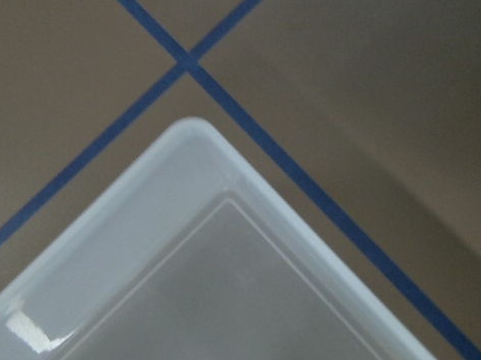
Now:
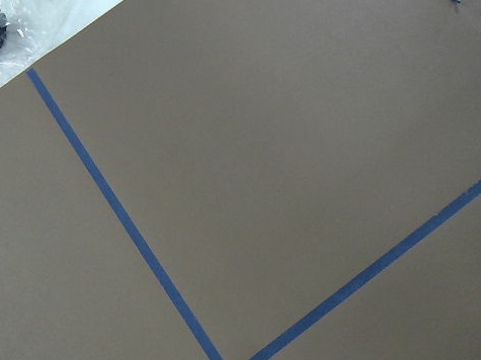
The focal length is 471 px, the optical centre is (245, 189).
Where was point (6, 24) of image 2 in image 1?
out of view
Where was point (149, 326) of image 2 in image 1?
[84, 25]
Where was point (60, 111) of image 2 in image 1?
out of view
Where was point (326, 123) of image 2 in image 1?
out of view
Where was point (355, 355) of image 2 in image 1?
[335, 10]
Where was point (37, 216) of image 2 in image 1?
out of view
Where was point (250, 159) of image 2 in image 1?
out of view
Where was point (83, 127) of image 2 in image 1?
out of view
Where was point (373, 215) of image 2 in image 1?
out of view
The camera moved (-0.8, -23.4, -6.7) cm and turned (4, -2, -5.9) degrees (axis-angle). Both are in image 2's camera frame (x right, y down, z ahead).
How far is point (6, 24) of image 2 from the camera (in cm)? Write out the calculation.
In image 1: out of view, so can't triangulate
Depth by eye ≈ 65.1 cm
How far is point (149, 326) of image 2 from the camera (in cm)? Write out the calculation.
In image 1: (84, 25)
Lens distortion: small
With the camera's turn undone = (84, 25) rotated by (-4, 2, 5.9) degrees = (121, 48)
Parallax in y = 48 - 326 = -278 px
Pixels from centre = 48 - 189 = -141 px
Depth = (focal length * move down - pixels from centre * move ahead) / parallax = (471 * (-23.4) - (-141) * (-6.7)) / (-278) = (-11021.4 - 944.7) / (-278) = -11966.1 / (-278) = 43.0 cm
